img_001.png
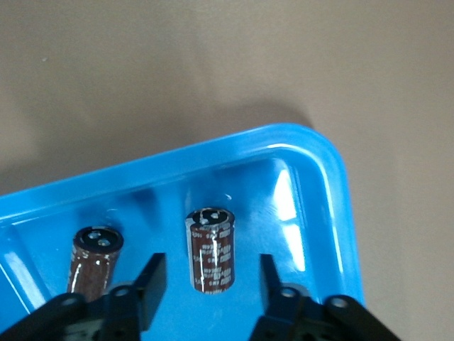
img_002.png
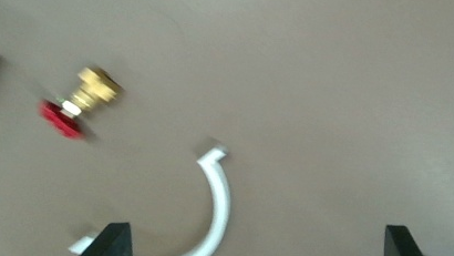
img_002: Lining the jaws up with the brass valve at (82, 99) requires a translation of 8.1 inches to the left and 0.9 inches up.
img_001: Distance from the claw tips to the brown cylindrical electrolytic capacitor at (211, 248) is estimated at 0.8 inches.
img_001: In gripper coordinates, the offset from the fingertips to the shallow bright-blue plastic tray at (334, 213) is 2.7 inches to the right, 1.6 inches up and 0.3 inches back.
